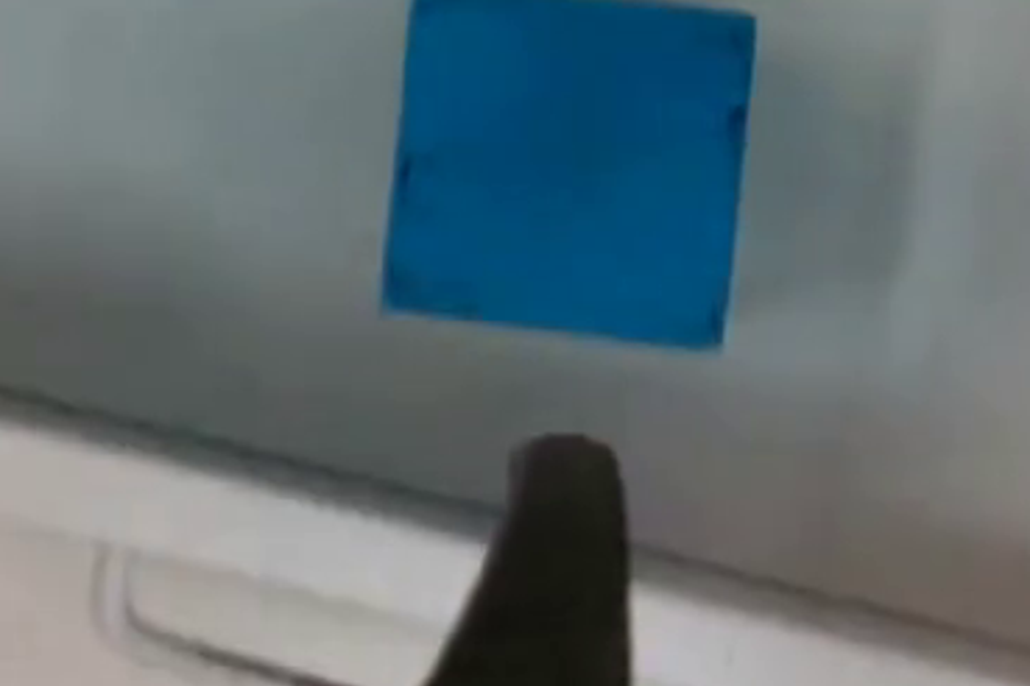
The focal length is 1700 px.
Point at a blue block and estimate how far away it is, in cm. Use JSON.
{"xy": [570, 160], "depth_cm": 25.0}
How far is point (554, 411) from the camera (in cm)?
30.2
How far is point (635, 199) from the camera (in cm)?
24.9
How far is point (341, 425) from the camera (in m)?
0.304
